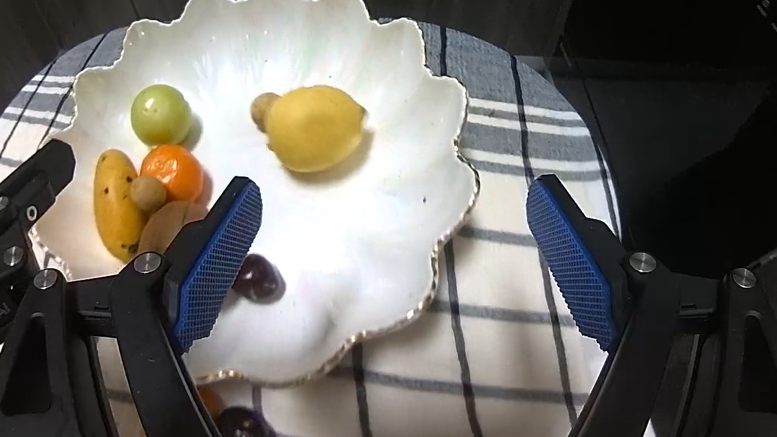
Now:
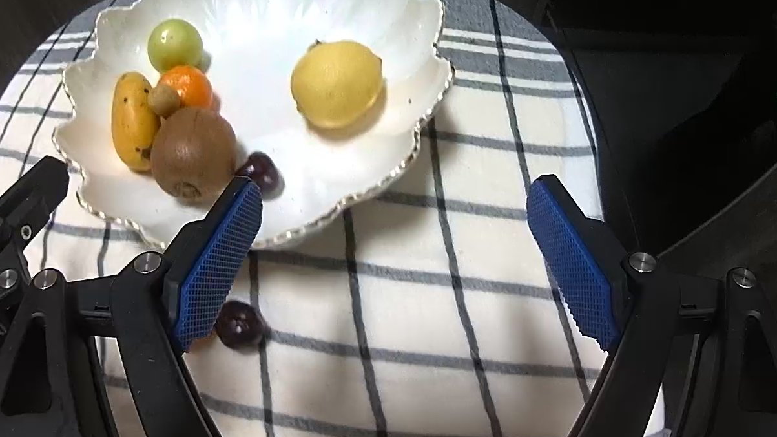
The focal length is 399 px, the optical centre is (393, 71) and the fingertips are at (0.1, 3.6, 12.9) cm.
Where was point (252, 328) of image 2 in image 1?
[256, 436]
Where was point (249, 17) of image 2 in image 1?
[244, 79]
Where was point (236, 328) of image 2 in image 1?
out of view
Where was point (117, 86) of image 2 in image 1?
[97, 168]
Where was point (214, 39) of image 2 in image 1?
[206, 102]
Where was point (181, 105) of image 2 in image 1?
[168, 199]
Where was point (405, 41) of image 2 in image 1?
[420, 125]
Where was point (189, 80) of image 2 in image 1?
[176, 165]
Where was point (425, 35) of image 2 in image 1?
[446, 128]
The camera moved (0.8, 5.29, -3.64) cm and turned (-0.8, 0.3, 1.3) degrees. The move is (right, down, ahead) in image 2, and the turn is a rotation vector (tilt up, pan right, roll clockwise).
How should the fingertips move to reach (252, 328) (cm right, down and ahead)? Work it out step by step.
Match in image 1: (256, 436)
Lens distortion: too large to triangulate
Estimated depth: about 17.0 cm
Right of the camera: about -7.5 cm
Down from the camera: about 13.7 cm
From the fingertips = (right, down, depth) - fingertips = (-7.5, 13.7, 17.0) - (0.1, 3.6, 12.9) = (-7.6, 10.1, 4.1) cm
Is that point where the fingertips would close? no
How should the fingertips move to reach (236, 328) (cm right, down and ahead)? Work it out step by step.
Match in image 1: out of view, so can't triangulate
Estimated depth: about 16.8 cm
Right of the camera: about -8.4 cm
Down from the camera: about 13.7 cm
From the fingertips = (right, down, depth) - fingertips = (-8.4, 13.7, 16.8) - (0.1, 3.6, 12.9) = (-8.5, 10.1, 3.9) cm
Is that point where the fingertips would close? no
